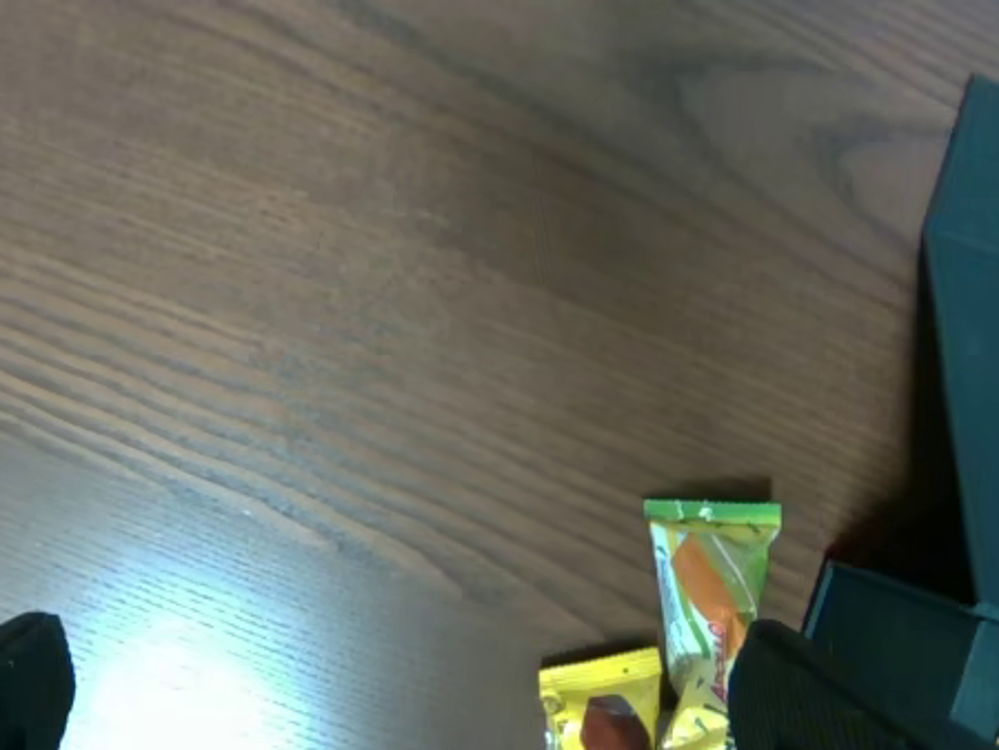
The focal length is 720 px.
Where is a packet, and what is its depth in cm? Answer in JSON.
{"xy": [600, 695], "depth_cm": 31.3}
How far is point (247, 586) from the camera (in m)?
0.32
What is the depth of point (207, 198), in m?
0.32
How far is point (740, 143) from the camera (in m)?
0.33
